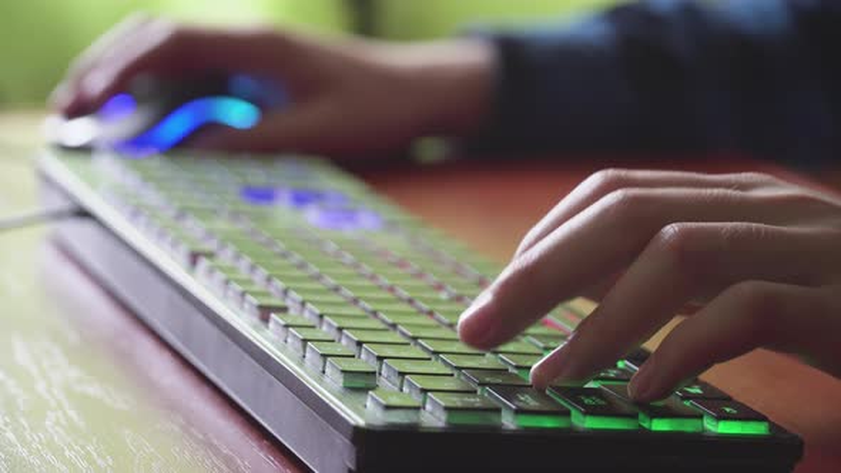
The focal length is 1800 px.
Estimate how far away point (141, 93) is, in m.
0.876
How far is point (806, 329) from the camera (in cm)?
52.0
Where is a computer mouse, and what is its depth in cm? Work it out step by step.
Pixel: (168, 111)
Endpoints: (49, 137), (282, 91)
Size in the image = √((282 − 49)² + (137 − 91)²) = 237 px
Physical size ≈ 11.5 cm
Depth = focal length × physical size ÷ size in the image = 1800 × 11.5 ÷ 237 = 87.3 cm
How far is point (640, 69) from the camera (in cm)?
98.3
